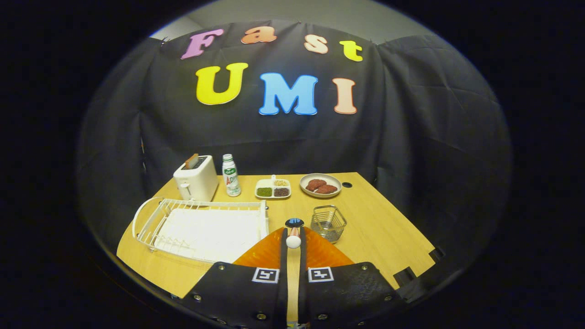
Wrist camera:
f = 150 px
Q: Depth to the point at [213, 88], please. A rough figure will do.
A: roughly 619 millimetres
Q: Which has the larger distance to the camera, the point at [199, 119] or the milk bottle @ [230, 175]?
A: the point at [199, 119]
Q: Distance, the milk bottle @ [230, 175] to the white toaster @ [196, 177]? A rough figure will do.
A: roughly 135 millimetres
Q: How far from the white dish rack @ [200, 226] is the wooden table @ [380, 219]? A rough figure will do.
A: roughly 614 millimetres
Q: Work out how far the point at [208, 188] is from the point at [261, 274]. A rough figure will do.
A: roughly 541 millimetres
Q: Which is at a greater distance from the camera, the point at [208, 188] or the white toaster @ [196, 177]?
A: the point at [208, 188]
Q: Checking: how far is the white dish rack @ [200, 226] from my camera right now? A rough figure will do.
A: roughly 372 millimetres
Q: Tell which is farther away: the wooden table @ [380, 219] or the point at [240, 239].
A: the wooden table @ [380, 219]
